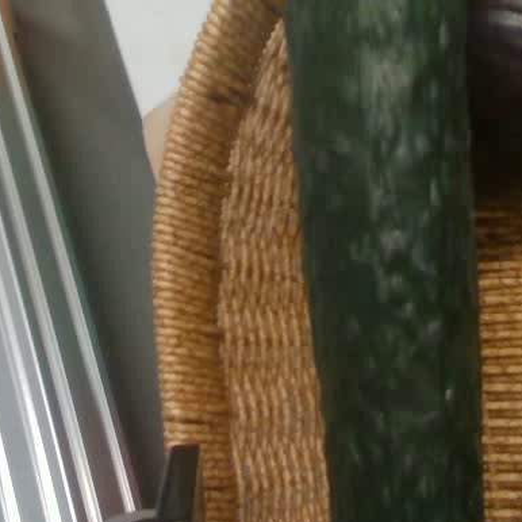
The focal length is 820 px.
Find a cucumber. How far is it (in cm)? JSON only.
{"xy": [380, 108], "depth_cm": 17.0}
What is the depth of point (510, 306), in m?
0.249
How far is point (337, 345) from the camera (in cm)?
17.8
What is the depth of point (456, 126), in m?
0.175
